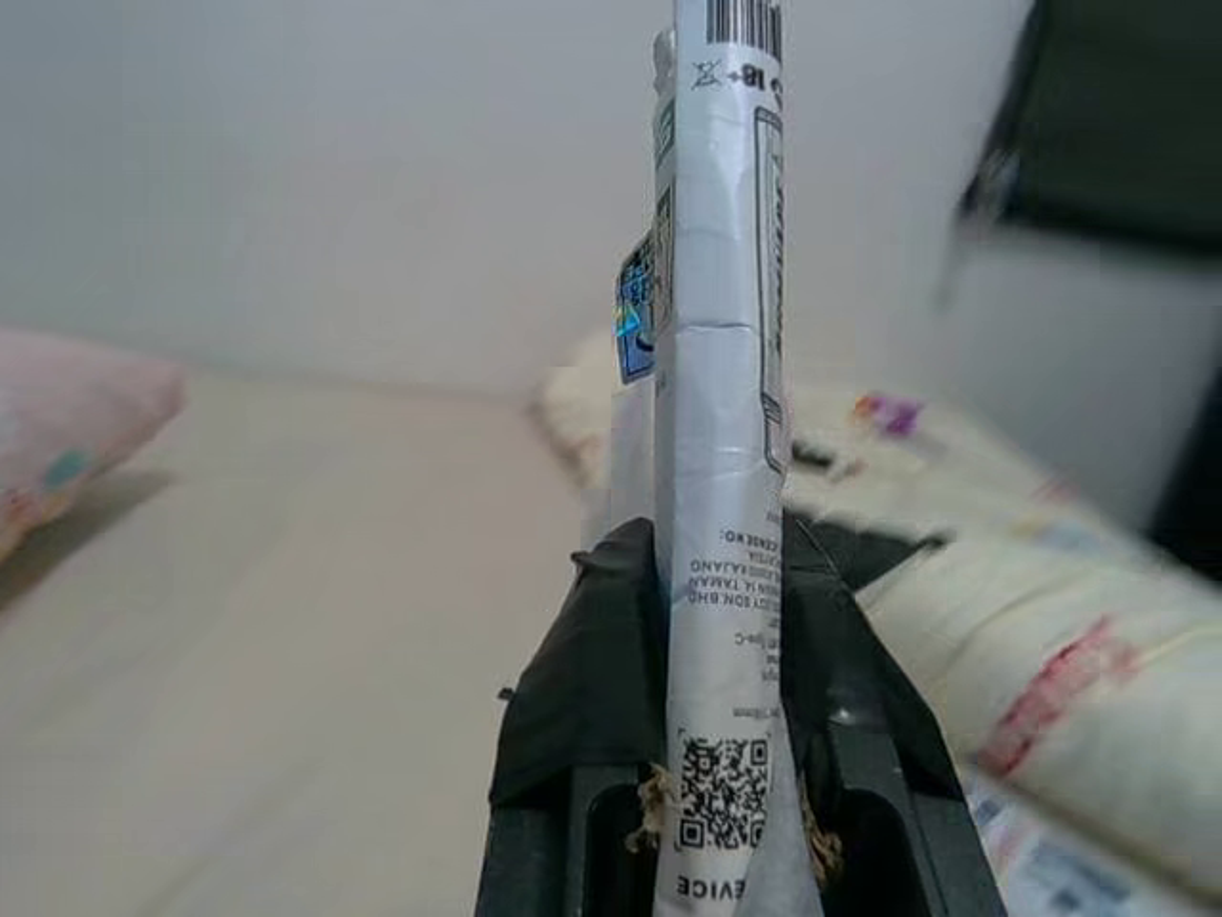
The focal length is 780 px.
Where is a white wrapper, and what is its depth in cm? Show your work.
Location: (718, 228)
Endpoints: (656, 458), (788, 458)
Size in pixels = 788 - 656 = 132 px
Actual size ≈ 1.4 cm
Depth = focal length × actual size / size in pixels = 780 × 1.4 / 132 = 8.3 cm
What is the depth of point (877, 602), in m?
0.49
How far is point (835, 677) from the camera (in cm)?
6.9
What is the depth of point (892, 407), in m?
1.01
